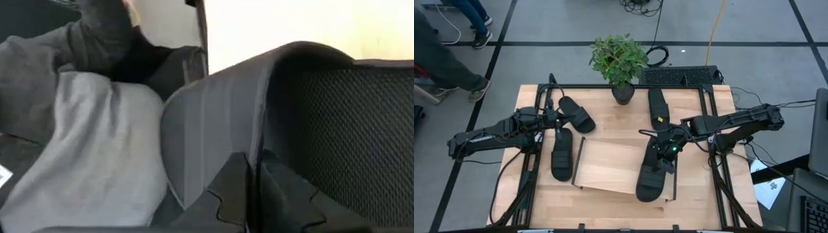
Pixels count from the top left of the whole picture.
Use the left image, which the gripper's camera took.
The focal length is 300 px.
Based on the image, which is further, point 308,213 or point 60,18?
point 60,18

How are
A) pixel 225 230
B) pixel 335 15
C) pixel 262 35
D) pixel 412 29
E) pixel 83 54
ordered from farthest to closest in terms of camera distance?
pixel 83 54, pixel 262 35, pixel 335 15, pixel 412 29, pixel 225 230

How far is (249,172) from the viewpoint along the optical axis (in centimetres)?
9.0

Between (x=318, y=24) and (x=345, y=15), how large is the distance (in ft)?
0.091

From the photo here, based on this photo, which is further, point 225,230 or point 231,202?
point 231,202

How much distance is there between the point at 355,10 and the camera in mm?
273

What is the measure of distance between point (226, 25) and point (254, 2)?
0.167 ft

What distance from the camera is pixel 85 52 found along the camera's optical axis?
58.7cm

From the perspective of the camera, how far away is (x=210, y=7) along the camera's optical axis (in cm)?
42.3

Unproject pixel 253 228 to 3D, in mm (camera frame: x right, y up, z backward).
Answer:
(15, -36, -94)

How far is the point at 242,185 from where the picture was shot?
75 mm

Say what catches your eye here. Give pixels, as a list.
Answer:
- textured footbed (404,141)

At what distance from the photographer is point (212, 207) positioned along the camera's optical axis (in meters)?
0.065

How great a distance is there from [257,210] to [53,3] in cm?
234.0

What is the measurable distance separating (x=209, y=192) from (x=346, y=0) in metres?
0.281

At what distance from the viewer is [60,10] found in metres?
2.067

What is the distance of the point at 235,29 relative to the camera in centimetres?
38.6

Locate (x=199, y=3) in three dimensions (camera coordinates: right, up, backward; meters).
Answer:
(-0.011, 0.171, -0.446)
